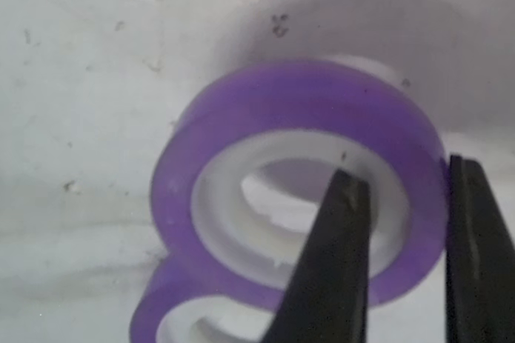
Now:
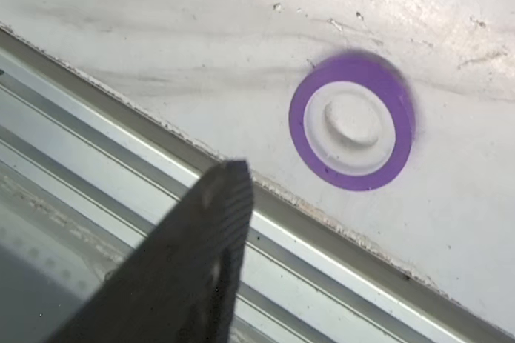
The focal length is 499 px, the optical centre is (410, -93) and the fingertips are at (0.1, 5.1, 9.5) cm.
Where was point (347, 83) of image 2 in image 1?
[224, 297]
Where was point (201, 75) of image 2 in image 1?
out of view
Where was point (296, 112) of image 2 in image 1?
[143, 325]
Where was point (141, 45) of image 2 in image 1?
out of view
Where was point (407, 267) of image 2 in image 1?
out of view
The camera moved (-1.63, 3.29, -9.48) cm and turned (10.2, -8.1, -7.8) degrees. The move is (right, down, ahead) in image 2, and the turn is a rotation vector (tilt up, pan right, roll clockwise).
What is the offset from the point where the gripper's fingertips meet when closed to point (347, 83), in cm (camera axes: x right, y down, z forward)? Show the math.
In image 1: (224, 297)
Lens distortion: small
Corrected for the turn = (224, 297) rotated by (-10.2, 8.1, 7.8) degrees = (215, 407)
Parallax in y = 407 - 83 = 324 px
Pixels from centre = 407 - (-93) = 500 px
Depth = (focal length * move down - pixels from centre * move ahead) / parallax = (499 * 3.29 - 500 * (-9.48)) / 324 = (1641.71 - (-4740)) / 324 = 6381.71 / 324 = 19.7 cm
Right of the camera: about -2.5 cm
Down from the camera: about 6.5 cm
From the fingertips = (right, down, depth) - fingertips = (-2.5, 6.5, 19.7) - (0.1, 5.1, 9.5) = (-2.6, 1.4, 10.2) cm
Between the fingers? no
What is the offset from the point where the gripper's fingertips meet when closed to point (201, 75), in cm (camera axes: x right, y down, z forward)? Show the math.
In image 1: out of view, so can't triangulate
Depth by eye: about 22.5 cm
Right of the camera: about -9.4 cm
Down from the camera: about 7.1 cm
From the fingertips = (right, down, depth) - fingertips = (-9.4, 7.1, 22.5) - (0.1, 5.1, 9.5) = (-9.5, 2.0, 13.0) cm
Between the fingers? no
